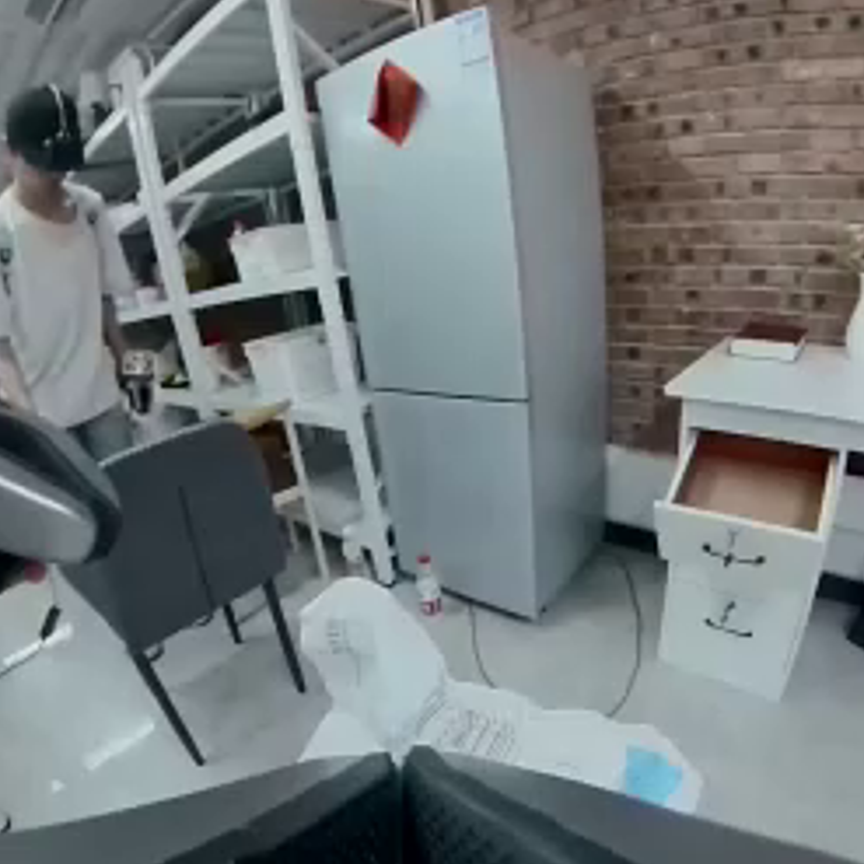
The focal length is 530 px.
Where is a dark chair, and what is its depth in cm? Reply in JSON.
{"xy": [190, 526], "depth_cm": 105.8}
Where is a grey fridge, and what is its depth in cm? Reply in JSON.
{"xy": [466, 288], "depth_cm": 130.9}
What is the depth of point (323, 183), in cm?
190.6
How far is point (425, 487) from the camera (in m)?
1.713
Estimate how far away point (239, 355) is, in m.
2.467
